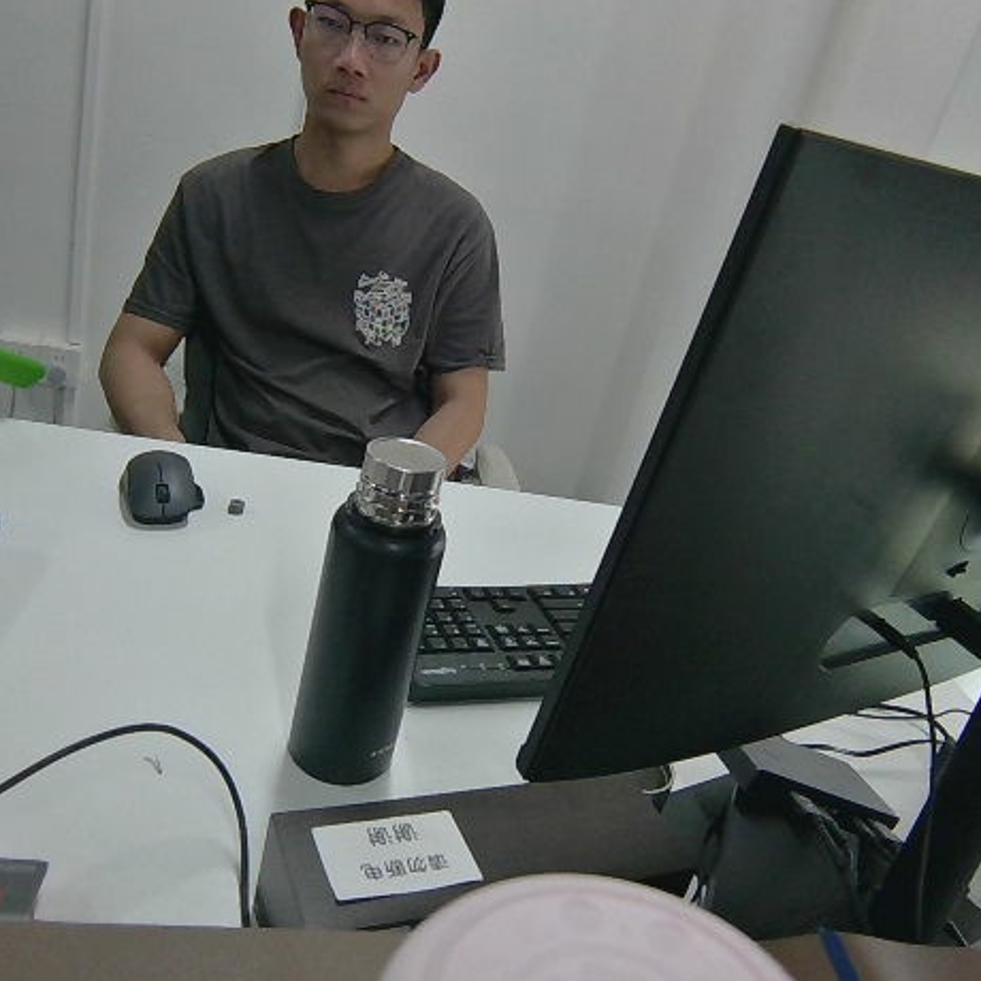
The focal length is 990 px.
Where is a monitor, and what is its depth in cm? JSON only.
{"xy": [860, 465], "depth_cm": 46.2}
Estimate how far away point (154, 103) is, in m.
1.98
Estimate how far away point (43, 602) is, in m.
0.74
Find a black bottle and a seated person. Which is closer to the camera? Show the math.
Black bottle: at (363, 617), depth: about 58.7 cm
Seated person: at (327, 276), depth: about 135.1 cm
Compare the depths: 58.7 < 135.1
Closer: black bottle
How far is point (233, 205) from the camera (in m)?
1.34
